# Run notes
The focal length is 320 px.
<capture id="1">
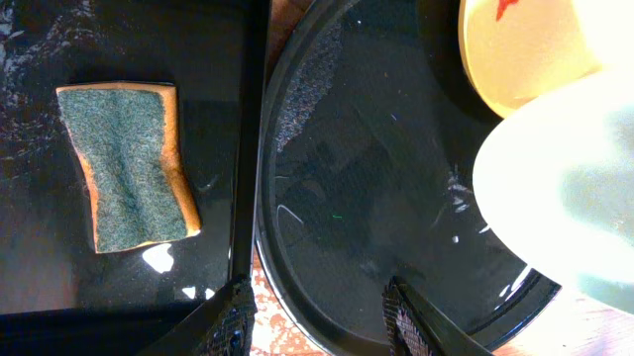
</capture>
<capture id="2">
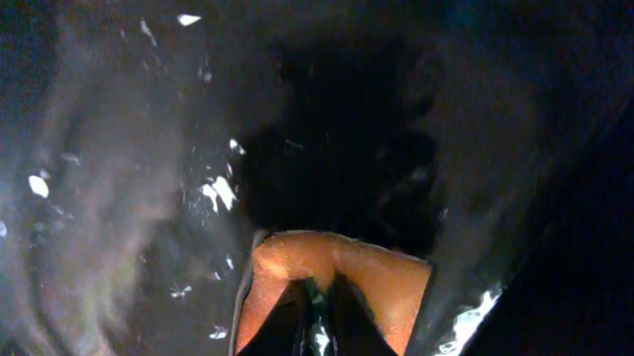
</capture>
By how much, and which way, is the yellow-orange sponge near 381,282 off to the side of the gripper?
right: 1.8 centimetres
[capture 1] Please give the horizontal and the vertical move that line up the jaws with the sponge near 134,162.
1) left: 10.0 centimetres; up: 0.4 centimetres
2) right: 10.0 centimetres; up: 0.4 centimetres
1
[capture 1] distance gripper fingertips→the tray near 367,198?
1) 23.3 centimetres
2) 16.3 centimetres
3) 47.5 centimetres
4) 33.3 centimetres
2
